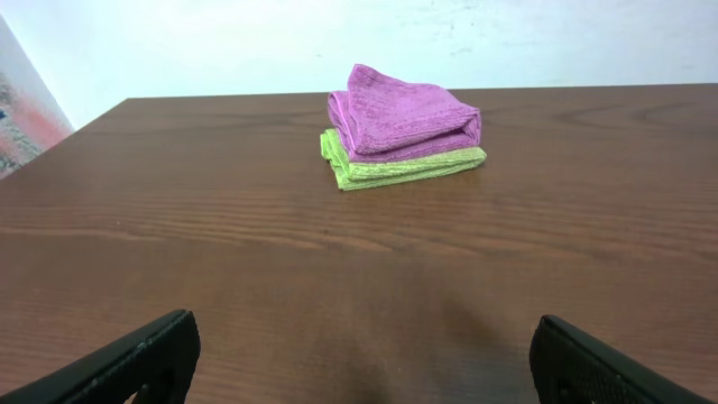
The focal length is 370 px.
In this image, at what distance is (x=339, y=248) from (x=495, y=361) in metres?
0.15

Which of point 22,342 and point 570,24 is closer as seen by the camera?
point 22,342

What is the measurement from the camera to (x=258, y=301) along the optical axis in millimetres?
286

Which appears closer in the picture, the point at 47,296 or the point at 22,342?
the point at 22,342

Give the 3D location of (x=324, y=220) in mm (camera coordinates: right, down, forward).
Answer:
(-36, 17, 356)

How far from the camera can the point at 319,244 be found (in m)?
0.33

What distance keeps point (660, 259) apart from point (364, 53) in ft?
1.57

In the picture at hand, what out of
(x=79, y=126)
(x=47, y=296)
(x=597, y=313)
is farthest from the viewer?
(x=79, y=126)

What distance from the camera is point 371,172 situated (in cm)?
37.0

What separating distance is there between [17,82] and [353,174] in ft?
2.42

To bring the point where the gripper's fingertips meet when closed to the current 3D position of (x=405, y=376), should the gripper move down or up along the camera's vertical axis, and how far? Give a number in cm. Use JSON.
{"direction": "down", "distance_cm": 7.7}

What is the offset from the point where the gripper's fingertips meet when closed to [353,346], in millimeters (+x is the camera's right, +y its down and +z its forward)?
(-5, 65, 155)

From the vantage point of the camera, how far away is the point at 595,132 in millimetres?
438

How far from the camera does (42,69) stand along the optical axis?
689mm

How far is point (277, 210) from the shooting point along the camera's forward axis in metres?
0.37

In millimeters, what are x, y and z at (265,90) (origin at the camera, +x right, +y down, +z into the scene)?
(-173, -201, 651)

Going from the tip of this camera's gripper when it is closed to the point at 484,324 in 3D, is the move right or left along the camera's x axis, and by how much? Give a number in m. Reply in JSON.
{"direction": "right", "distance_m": 0.086}

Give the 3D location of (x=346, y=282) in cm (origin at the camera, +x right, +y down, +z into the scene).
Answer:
(-1.3, 6.4, 29.4)

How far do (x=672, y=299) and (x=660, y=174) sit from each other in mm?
168

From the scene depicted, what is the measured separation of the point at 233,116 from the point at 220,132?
55mm

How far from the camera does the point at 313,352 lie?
24.9 cm

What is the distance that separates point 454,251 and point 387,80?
215 mm

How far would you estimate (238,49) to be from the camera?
614 mm

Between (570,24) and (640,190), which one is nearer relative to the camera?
(640,190)

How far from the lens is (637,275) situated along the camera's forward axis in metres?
0.27

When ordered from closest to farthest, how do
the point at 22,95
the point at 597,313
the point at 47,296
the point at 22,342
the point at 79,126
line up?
the point at 597,313
the point at 22,342
the point at 47,296
the point at 22,95
the point at 79,126

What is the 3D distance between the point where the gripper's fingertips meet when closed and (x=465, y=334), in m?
0.18
